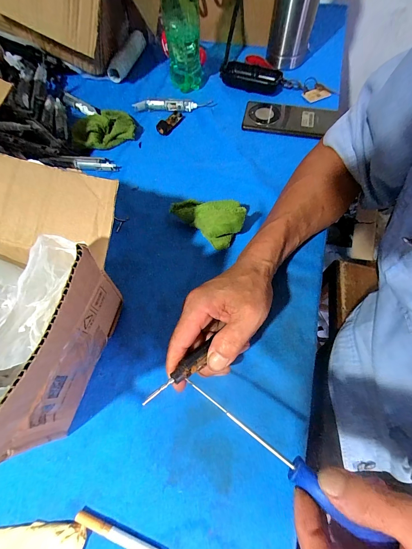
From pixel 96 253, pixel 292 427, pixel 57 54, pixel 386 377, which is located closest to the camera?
pixel 96 253

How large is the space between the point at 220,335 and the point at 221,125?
389 mm

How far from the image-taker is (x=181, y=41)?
439 mm

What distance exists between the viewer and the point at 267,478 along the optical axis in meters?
0.24

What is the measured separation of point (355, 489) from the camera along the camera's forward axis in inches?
6.77

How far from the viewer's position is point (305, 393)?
0.27m

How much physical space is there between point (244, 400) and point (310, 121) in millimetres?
453

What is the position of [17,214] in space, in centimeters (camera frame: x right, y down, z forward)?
(-17.2, -5.5, 23.3)

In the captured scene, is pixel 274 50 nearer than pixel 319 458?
No

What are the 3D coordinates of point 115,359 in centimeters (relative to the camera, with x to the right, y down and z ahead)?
(-10.4, 9.8, 29.2)

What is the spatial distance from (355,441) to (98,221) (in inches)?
16.76

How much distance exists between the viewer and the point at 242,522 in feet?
0.76

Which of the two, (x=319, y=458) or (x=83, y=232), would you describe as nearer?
(x=83, y=232)

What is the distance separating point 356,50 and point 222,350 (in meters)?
0.89

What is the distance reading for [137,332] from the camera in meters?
0.30

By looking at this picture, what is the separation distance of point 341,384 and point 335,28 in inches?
31.74

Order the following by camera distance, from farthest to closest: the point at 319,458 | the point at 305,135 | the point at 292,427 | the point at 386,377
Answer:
the point at 305,135 → the point at 319,458 → the point at 386,377 → the point at 292,427

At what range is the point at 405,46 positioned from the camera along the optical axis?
0.65 metres

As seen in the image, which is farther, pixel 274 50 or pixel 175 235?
pixel 274 50

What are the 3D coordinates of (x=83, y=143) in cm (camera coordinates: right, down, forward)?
(-20.5, -21.9, 42.6)

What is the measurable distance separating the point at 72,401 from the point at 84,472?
7.0cm

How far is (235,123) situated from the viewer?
454 mm

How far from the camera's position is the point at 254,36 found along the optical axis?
1.796ft
